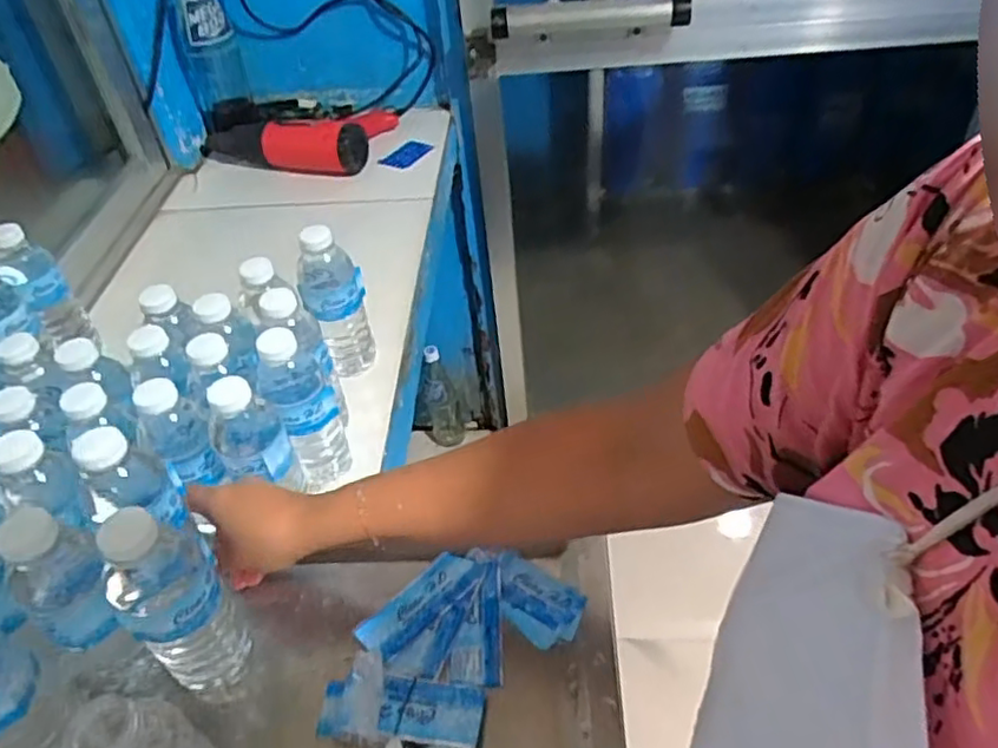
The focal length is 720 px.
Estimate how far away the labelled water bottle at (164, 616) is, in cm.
47.7
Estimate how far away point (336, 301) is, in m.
0.729
